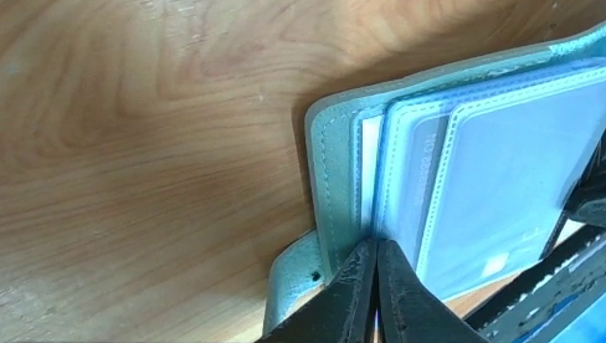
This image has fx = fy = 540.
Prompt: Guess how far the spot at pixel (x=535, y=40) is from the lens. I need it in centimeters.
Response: 14.4

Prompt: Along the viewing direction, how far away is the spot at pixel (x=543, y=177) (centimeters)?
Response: 15.3

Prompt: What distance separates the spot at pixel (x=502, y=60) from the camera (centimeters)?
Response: 12.5

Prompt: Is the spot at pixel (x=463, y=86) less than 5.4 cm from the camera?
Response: no

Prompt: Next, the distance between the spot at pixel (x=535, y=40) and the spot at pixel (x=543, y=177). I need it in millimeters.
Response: 40

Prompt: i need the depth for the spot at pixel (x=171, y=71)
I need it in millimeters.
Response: 90

